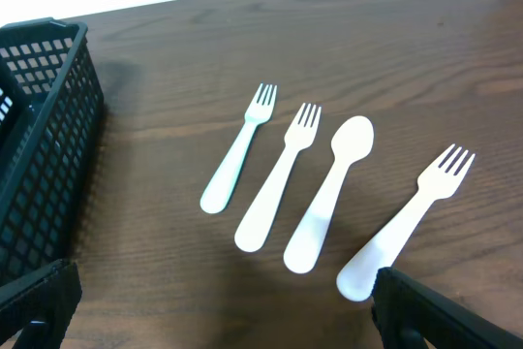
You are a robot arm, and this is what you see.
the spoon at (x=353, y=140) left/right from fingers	0.116 m to the right
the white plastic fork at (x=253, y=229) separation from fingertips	0.149 m
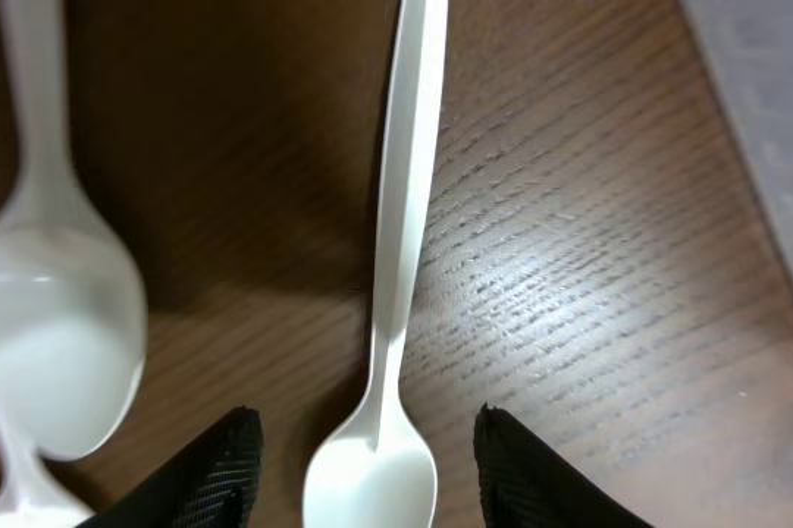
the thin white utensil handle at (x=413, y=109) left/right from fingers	0.012 m to the right
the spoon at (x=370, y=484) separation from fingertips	0.052 m
